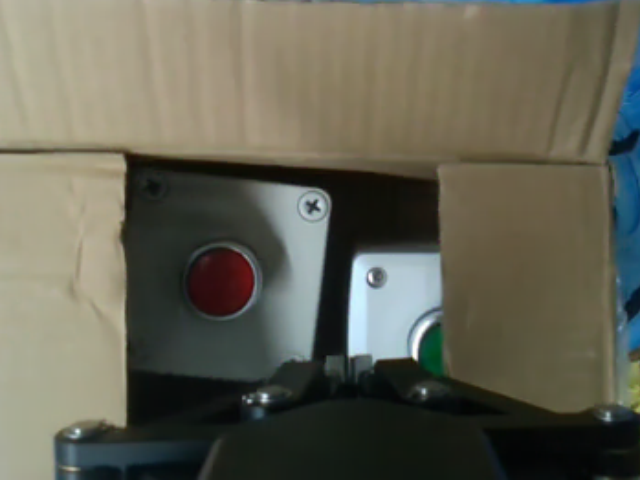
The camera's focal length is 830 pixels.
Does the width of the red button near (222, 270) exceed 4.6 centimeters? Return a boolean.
false
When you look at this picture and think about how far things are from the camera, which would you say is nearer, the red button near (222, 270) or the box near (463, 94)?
the box
